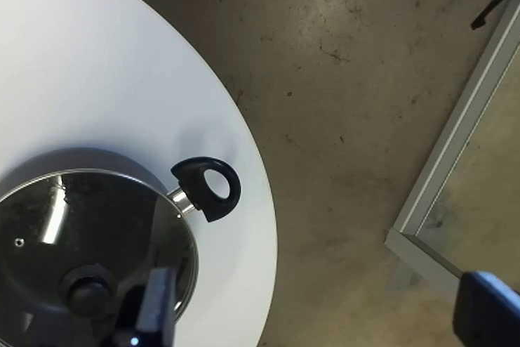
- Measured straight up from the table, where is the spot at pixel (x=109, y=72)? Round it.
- Its height is 0.00 metres.
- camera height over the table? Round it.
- It's 0.59 metres up.
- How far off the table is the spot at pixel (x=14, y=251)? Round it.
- Its height is 0.11 metres.
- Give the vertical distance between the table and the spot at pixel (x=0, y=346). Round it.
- Its height is 0.10 metres.
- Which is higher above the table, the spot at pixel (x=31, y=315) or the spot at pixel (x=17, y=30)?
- The spot at pixel (x=31, y=315) is higher.
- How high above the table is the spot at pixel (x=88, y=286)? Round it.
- Its height is 0.15 metres.
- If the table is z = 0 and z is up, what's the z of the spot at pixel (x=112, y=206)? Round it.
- It's 0.11 metres up.
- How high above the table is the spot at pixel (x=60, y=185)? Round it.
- Its height is 0.11 metres.
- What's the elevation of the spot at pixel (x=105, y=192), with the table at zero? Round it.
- Its height is 0.11 metres.
